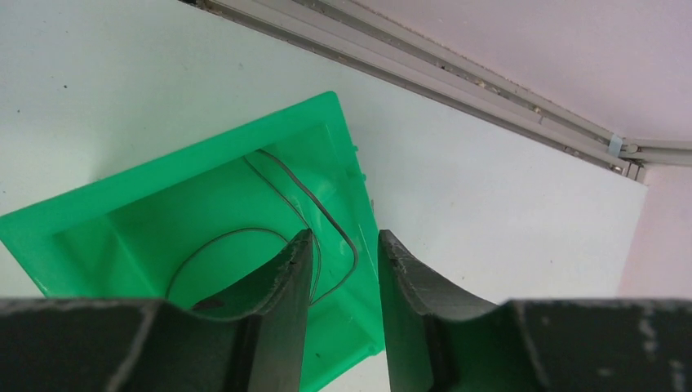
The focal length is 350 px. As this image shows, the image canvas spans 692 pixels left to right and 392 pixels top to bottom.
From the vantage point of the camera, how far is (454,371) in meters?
0.050

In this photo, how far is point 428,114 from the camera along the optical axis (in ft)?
0.900

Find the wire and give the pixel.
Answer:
(325, 211)

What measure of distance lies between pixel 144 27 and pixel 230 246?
0.125m

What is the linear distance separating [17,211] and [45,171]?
81 mm

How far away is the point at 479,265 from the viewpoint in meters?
0.338

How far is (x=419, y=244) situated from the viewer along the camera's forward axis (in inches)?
11.57

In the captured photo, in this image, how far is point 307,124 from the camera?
14.2 cm

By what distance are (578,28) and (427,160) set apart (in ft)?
0.451

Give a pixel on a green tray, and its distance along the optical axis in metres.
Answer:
(204, 188), 0.199 metres

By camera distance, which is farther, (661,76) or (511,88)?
(511,88)

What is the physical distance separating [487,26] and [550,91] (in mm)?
145

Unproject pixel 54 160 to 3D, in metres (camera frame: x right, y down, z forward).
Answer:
(-0.140, -0.017, 0.166)

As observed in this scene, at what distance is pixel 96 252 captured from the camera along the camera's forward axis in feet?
0.451

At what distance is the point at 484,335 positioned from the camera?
0.128ft

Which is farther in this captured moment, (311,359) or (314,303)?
(314,303)

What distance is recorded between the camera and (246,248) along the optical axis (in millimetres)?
217

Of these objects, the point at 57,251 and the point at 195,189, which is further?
the point at 195,189

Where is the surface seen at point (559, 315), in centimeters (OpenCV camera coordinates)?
(2.0, 1.2, 3.4)
